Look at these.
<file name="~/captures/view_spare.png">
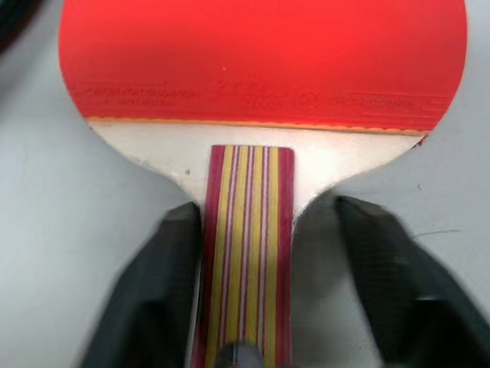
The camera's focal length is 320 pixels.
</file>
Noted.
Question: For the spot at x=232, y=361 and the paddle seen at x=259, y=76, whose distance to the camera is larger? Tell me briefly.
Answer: The paddle seen at x=259, y=76 is more distant.

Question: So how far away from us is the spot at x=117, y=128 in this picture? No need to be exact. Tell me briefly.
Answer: Close to 10 centimetres.

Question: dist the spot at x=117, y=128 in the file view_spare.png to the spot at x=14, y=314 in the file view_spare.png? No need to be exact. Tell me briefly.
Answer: Just about 7 centimetres.

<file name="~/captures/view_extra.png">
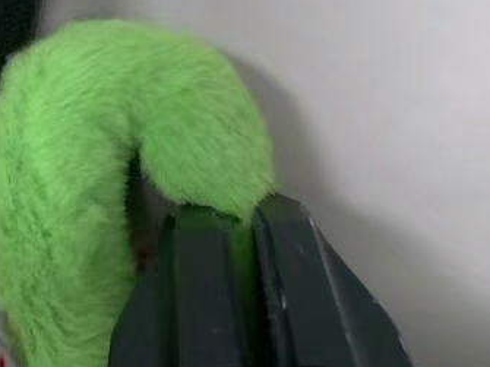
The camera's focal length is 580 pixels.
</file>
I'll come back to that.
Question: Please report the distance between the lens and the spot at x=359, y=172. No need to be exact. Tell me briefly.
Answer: 11 centimetres, roughly.

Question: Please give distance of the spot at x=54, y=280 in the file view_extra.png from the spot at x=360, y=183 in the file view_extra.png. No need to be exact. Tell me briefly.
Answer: They're about 6 centimetres apart.

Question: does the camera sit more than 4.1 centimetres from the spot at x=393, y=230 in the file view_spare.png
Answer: Yes

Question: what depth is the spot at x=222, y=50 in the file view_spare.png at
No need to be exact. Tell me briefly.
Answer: Looks like 11 centimetres.

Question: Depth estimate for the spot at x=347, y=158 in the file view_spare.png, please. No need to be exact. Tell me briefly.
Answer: Its depth is about 10 centimetres.

